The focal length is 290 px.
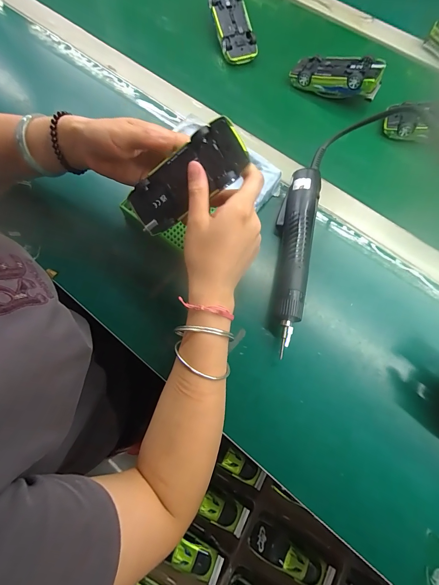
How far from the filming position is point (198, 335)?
0.263 metres

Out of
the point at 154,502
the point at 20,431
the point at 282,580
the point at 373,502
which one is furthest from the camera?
the point at 282,580

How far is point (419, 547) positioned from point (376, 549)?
41mm

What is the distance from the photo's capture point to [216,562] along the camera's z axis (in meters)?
0.436

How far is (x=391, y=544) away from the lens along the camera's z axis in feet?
0.904

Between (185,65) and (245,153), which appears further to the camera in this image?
(185,65)

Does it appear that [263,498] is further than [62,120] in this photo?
Yes

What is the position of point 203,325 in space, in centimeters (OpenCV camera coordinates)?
(-1.5, 3.0, 26.3)

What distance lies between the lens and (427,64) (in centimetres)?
49.9

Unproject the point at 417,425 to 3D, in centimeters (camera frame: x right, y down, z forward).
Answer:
(21.3, 14.2, 31.0)

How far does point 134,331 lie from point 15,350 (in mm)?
154

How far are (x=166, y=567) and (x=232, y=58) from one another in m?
0.821

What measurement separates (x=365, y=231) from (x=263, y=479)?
0.420 meters

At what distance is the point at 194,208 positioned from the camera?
261mm

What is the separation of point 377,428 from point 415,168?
59.3 centimetres

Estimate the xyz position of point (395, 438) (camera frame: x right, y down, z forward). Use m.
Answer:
(0.187, 0.155, 0.307)

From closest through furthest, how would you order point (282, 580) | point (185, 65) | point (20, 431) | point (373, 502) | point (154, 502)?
point (20, 431)
point (154, 502)
point (373, 502)
point (282, 580)
point (185, 65)

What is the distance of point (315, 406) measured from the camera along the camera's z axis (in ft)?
1.032

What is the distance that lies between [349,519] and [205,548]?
0.917ft

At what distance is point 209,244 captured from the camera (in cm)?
25.5

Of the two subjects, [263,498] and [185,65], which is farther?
[185,65]

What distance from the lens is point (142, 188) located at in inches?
11.52

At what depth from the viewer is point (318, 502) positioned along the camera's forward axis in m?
0.286
